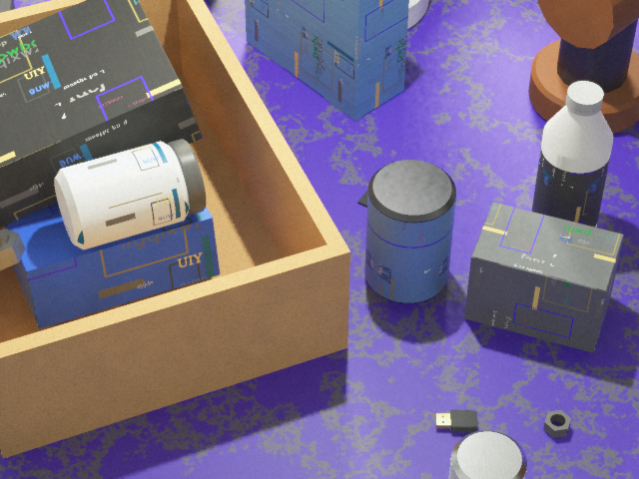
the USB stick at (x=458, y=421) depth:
4.2 feet
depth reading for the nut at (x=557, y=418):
4.2 feet
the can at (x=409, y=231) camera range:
4.3 feet
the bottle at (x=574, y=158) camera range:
4.4 feet
